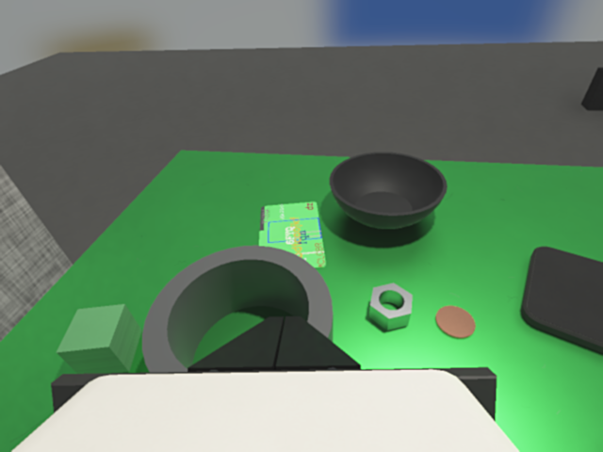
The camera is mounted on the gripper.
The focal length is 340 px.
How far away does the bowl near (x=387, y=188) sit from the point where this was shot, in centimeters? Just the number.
33.4
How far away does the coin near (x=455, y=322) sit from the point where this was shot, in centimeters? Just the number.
22.2
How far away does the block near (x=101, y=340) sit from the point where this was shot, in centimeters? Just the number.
19.7
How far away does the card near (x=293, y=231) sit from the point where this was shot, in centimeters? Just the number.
30.3
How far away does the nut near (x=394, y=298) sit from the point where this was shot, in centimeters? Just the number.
23.5
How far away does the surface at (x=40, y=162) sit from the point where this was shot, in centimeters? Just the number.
234.8
